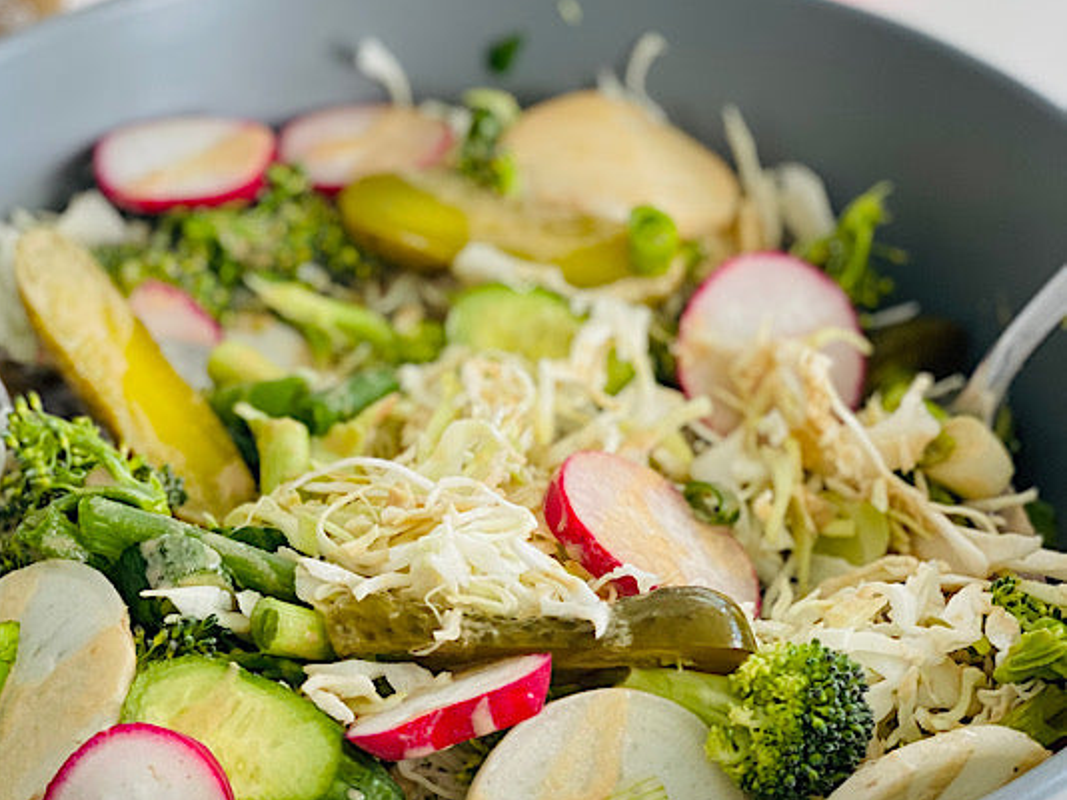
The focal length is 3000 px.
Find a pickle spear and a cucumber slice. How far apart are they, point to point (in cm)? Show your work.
Pickle spear: at (568, 639), depth ≈ 51.9 cm
Cucumber slice: at (284, 777), depth ≈ 50.5 cm
Offset across the image ≈ 5.3 cm
Depth offset = 51.9 - 50.5 = 1.4 cm
Total distance = √(offset across the image² + depth offset²) = √(5.3² + 1.4²) = 5.5 cm
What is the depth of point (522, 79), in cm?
68.3
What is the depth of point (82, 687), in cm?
51.6
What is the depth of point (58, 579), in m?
0.534
